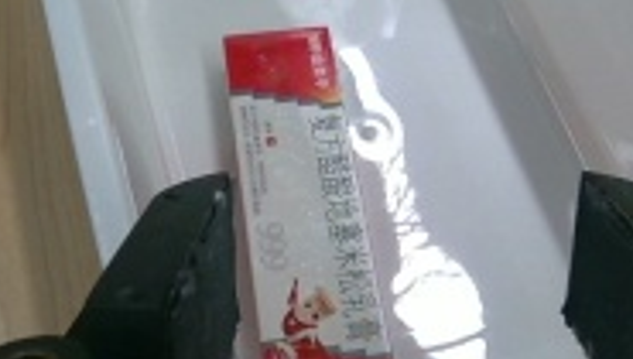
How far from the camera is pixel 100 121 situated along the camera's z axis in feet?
0.474

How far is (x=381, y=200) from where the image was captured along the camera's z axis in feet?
0.912

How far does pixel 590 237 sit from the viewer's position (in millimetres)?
94

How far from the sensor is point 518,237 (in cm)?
27.3

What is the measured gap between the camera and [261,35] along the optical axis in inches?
10.84

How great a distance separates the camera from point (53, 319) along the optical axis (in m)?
0.257

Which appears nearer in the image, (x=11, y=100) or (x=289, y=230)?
(x=289, y=230)

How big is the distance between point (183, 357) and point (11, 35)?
264 mm

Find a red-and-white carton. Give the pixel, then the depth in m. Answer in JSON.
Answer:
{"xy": [313, 241], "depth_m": 0.243}

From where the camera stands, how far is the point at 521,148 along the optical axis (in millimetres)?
288

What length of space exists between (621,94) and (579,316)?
18.9 centimetres

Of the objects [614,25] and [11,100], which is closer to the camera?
[614,25]

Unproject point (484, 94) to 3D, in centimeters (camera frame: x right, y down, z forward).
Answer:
(6.8, -3.4, 29.7)

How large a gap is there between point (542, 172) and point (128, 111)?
6.27 inches

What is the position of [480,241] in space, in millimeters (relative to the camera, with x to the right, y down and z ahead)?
(61, 23, 273)

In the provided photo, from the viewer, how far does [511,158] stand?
0.939 feet

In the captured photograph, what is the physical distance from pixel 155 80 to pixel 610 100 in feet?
0.570
